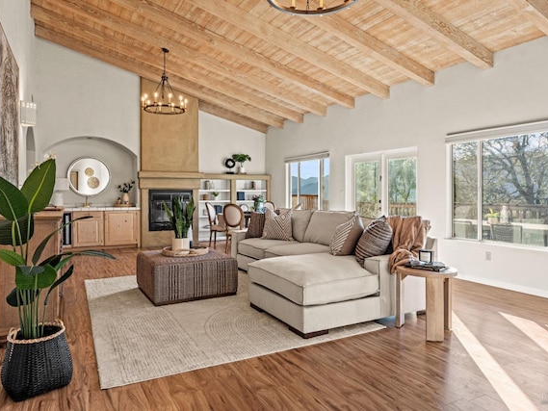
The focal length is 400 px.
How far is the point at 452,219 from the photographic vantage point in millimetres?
5624

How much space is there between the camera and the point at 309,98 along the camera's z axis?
306 inches

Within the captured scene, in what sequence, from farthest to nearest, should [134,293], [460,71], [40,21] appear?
[40,21] → [460,71] → [134,293]

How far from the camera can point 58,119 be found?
7614 millimetres

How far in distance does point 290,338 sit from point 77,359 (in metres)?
1.50

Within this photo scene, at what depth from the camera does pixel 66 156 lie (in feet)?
27.1

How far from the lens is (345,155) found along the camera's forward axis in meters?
7.50

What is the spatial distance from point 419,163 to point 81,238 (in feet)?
20.7

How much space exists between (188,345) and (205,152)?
702 cm

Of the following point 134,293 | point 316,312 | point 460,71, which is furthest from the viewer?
point 460,71

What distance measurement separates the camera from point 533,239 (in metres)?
4.66

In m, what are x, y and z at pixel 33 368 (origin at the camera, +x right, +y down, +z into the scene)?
(-1.31, 0.89, 2.17)

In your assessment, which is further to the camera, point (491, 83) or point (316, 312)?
point (491, 83)

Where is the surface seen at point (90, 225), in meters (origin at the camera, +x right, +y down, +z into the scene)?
(-3.63, 0.40, 7.88)

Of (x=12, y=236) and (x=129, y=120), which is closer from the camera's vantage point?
(x=12, y=236)

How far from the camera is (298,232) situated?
5.40 metres

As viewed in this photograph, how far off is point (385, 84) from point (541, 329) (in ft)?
14.0

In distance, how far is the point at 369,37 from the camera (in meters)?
4.98

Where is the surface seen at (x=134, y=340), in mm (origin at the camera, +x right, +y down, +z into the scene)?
(-1056, 1019, 3028)

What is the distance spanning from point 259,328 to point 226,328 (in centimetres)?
27

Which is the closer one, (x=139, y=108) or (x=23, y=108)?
(x=23, y=108)

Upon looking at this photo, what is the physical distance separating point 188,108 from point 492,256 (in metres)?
6.57

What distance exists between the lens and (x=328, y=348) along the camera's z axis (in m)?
2.89
